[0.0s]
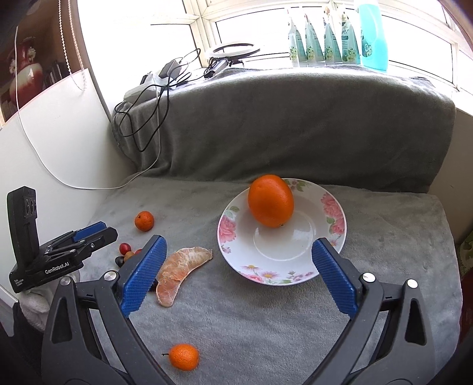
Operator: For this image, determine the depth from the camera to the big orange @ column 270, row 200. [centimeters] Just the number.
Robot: 23.9
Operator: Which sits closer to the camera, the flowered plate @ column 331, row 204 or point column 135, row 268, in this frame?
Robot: point column 135, row 268
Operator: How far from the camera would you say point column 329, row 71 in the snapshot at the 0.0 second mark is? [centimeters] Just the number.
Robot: 21.1
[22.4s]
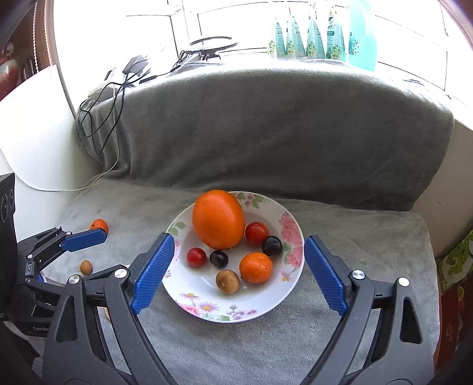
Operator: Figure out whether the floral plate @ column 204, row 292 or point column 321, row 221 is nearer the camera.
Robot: floral plate @ column 204, row 292
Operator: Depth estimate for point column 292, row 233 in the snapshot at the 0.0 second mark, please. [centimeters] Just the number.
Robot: 25.2
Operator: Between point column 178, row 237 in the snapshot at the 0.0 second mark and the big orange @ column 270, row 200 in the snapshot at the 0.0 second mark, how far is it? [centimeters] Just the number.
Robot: 17.3
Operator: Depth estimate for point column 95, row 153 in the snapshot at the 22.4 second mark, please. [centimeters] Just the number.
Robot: 39.9
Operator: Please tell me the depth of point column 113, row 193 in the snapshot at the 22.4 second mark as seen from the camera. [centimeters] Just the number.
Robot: 35.5
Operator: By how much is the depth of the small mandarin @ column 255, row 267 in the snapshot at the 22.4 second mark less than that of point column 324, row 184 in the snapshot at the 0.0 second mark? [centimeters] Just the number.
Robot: 14.4
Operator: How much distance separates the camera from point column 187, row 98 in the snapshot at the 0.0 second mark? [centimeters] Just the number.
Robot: 31.1
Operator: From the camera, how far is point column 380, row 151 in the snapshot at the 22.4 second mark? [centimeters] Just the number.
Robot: 19.3
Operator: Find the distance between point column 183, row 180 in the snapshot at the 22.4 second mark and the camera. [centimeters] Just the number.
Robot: 35.9
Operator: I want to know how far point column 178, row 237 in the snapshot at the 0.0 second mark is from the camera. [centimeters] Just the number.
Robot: 29.8
